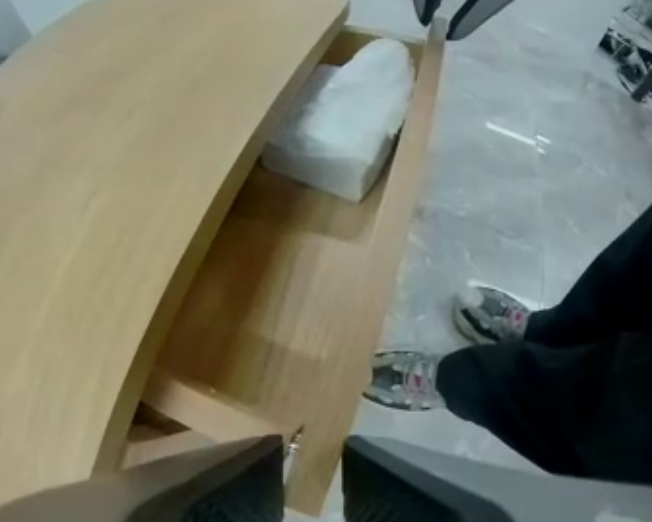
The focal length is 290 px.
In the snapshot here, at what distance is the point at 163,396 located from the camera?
12.1cm

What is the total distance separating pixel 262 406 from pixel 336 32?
0.266 m

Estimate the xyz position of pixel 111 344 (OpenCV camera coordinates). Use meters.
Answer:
(-0.077, 0.029, 0.087)

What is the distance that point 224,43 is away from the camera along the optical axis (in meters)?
0.173

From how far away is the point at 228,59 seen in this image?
0.162 m

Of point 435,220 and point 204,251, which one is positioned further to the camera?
point 435,220

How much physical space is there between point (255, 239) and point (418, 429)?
0.462 m

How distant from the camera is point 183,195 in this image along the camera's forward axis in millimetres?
115

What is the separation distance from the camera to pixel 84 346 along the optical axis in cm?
8.6

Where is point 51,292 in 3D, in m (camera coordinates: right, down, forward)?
(-0.118, 0.011, 0.096)

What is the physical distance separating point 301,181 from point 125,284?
143 mm

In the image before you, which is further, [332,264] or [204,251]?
[332,264]

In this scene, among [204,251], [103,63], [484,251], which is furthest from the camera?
[484,251]

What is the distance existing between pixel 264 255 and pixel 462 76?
3.605ft

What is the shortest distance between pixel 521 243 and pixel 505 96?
611 mm

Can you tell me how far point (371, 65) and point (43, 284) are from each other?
9.79 inches

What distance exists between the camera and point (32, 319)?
9.0cm

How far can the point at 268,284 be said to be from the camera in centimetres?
18.4

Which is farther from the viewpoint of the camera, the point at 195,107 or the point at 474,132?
the point at 474,132

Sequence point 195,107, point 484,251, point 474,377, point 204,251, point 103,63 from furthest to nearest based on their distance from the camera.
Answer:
point 484,251 > point 474,377 > point 103,63 > point 195,107 > point 204,251

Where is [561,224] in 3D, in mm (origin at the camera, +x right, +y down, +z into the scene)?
(620, -108, 667)

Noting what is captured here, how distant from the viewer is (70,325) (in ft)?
0.295

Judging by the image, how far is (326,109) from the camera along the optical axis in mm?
188
